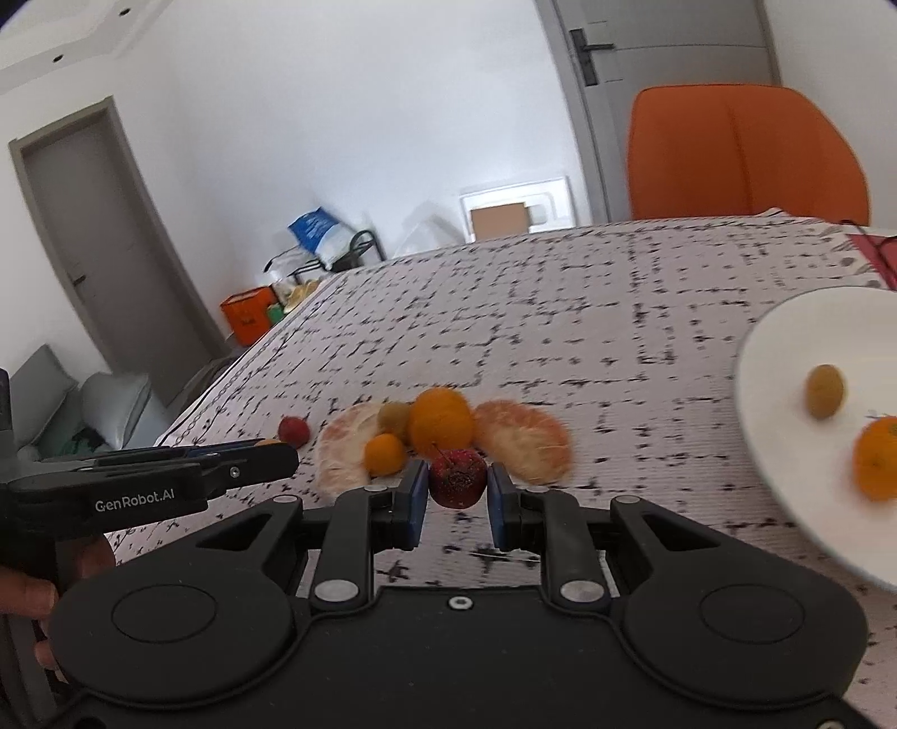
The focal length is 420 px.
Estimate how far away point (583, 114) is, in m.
1.31
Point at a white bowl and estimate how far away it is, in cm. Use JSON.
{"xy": [777, 436], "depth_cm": 15.1}
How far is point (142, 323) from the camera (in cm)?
202.0
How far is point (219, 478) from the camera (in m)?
0.15
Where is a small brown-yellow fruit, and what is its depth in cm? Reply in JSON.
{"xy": [820, 406], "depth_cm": 15.5}
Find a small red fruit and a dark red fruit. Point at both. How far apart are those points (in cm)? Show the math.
Small red fruit: pixel (294, 431), depth ≈ 28.5 cm
Dark red fruit: pixel (459, 471), depth ≈ 12.8 cm
Gap across the image ≈ 12.1 cm
Depth gap = 28.5 - 12.8 = 15.7 cm
Total distance = √(gap across the image² + depth gap²) = √(12.1² + 15.7²) = 19.8 cm
